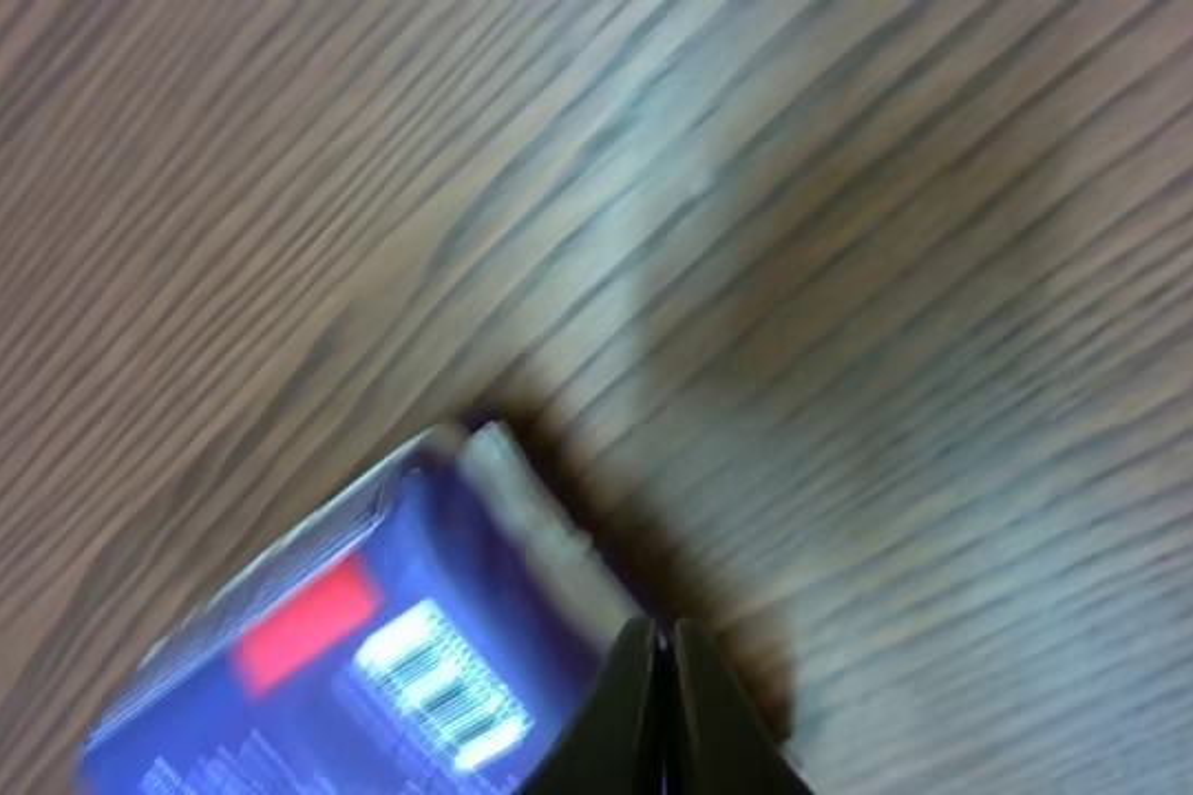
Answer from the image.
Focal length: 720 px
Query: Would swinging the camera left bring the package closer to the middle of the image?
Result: Yes.
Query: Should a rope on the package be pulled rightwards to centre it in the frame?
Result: Yes.
